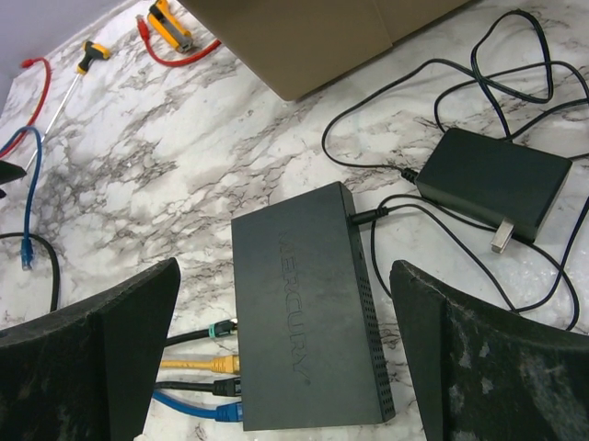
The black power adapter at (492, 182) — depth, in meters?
about 0.205m

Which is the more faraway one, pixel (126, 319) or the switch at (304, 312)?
the switch at (304, 312)

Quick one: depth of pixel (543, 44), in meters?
about 0.243m

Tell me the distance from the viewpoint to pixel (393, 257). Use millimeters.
about 252mm

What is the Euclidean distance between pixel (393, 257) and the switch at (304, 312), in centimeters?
about 7.3cm

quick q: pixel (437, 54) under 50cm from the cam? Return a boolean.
true

